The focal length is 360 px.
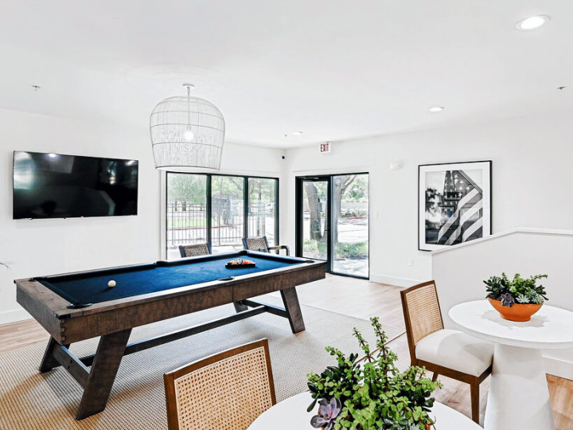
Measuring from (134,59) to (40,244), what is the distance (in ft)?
9.74

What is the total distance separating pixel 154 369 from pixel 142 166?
3168 millimetres

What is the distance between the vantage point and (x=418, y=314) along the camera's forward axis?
2.31 metres

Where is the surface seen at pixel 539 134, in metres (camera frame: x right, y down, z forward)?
(3.09, -0.98, 4.26)

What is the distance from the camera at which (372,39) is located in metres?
2.34

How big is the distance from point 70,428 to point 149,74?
259cm

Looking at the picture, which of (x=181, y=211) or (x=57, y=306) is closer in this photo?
(x=57, y=306)

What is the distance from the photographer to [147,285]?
2.92 m

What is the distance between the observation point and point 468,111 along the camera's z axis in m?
4.11

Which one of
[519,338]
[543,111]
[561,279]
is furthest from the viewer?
[543,111]

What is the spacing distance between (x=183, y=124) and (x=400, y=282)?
167 inches

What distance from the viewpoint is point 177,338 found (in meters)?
3.12

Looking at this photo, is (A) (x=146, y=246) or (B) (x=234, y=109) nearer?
(B) (x=234, y=109)

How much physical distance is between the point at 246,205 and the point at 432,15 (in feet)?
17.2

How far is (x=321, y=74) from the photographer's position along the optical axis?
2.99m

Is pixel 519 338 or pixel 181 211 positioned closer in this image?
pixel 519 338

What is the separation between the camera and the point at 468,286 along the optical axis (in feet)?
10.1

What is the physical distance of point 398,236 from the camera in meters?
5.73

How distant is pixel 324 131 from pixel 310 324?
113 inches

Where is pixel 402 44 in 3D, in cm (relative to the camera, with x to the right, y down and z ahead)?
(79, -115, 241)

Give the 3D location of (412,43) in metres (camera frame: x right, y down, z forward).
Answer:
(0.85, -1.15, 2.38)

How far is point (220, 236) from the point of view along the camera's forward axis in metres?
6.54

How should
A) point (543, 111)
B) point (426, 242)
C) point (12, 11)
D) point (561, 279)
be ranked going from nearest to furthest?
point (12, 11)
point (561, 279)
point (543, 111)
point (426, 242)
